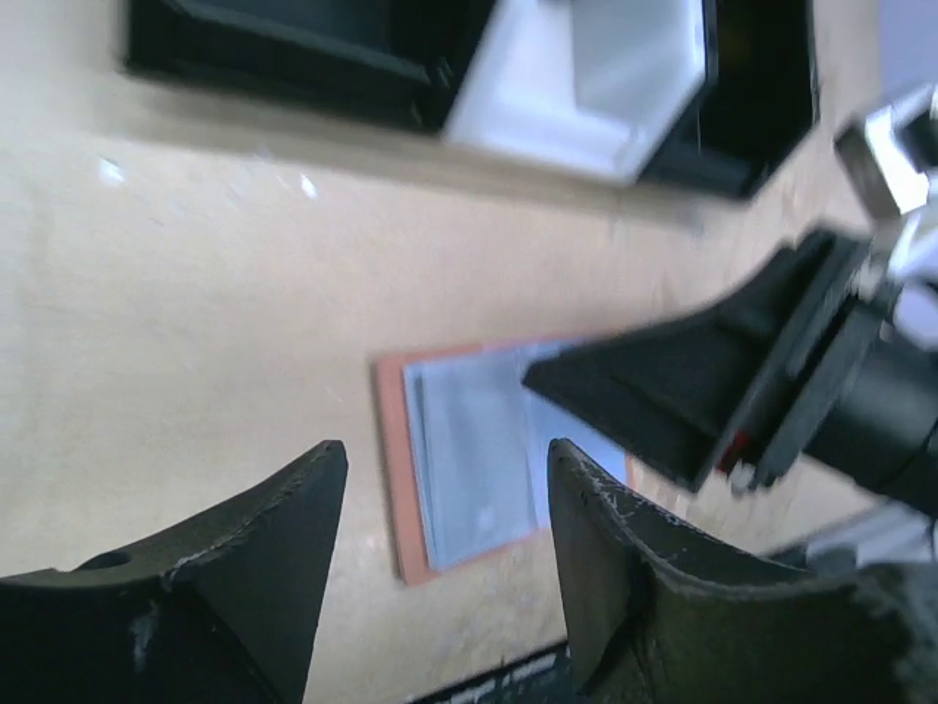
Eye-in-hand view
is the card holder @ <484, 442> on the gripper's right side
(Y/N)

Y

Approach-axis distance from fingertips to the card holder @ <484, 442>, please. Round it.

about 8 cm

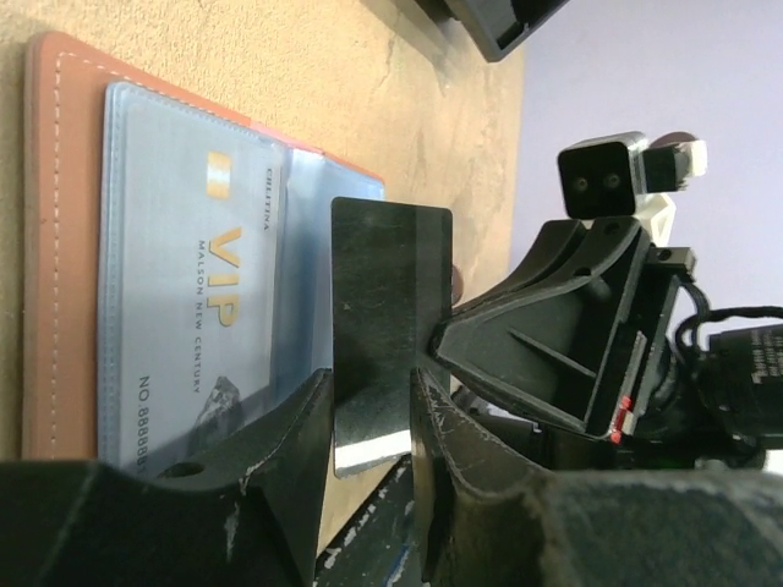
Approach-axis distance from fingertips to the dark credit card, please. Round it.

about 2 cm

